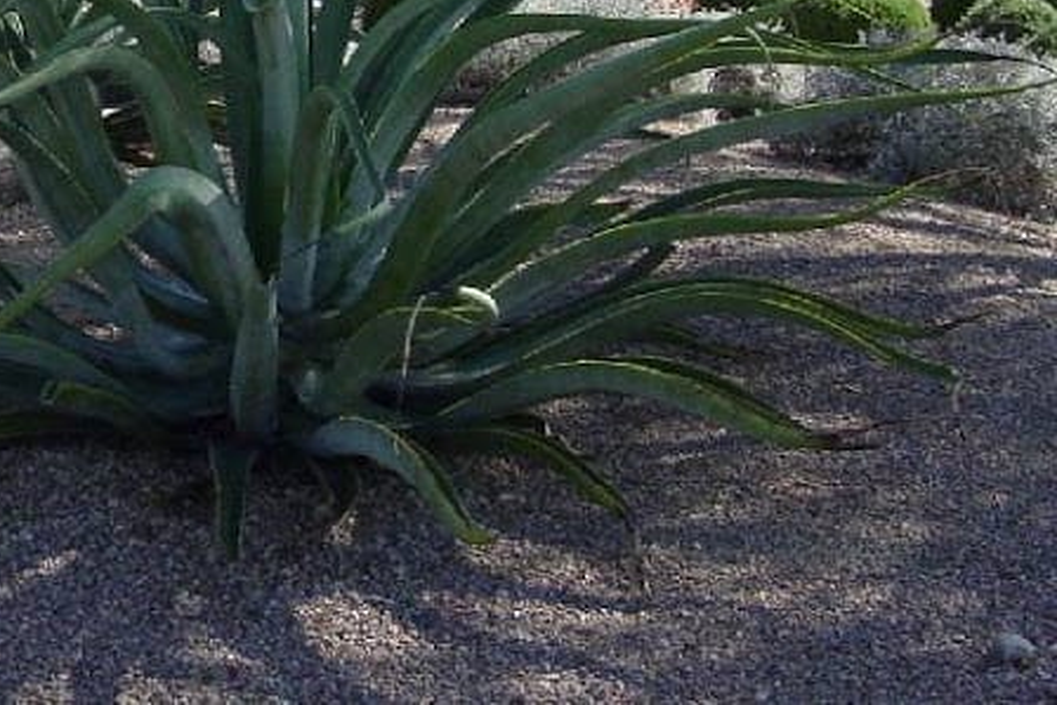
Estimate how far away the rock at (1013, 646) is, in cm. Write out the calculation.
Opposite edges: (989, 649), (1038, 649)
Actual size ≈ 8.6 cm
Size in the image = 1038 - 989 = 49 px
Focal length ≈ 2270 px
Depth = focal length · actual size / size in the image = 2270 · 8.6 / 49 = 398.4 cm
